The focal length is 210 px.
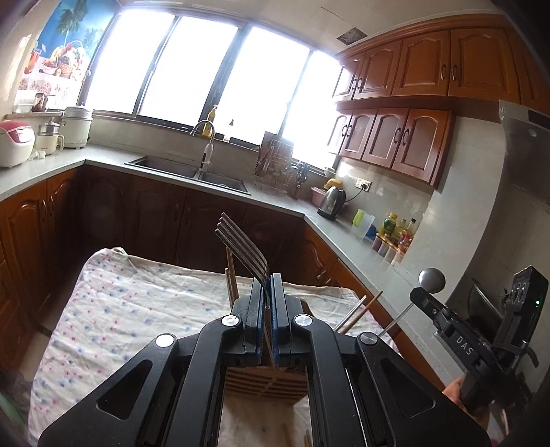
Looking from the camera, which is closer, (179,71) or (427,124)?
(427,124)

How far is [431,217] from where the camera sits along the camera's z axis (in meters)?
0.778

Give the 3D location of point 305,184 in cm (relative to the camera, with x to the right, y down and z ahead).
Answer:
(35.1, -35.1, 177.7)

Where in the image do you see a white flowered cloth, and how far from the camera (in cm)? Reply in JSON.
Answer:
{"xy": [138, 309], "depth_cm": 33.7}

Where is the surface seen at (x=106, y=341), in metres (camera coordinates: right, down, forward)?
(-0.265, 0.194, 0.240)

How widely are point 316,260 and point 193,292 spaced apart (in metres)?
0.772

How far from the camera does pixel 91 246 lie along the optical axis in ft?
3.552

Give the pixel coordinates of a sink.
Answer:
[193,172]

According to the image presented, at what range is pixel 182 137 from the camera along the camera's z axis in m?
1.492

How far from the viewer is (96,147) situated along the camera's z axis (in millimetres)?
1183

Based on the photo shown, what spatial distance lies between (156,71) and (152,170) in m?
1.112

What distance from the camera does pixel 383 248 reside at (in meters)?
1.055

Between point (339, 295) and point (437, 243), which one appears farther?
point (437, 243)

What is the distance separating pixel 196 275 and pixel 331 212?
3.696ft

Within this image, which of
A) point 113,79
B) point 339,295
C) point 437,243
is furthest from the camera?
point 113,79

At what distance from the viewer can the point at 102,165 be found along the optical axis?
36.28 inches

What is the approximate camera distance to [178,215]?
116.3 centimetres

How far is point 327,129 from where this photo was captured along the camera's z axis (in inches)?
69.04

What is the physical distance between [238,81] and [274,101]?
386 millimetres

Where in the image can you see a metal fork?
(241, 246)
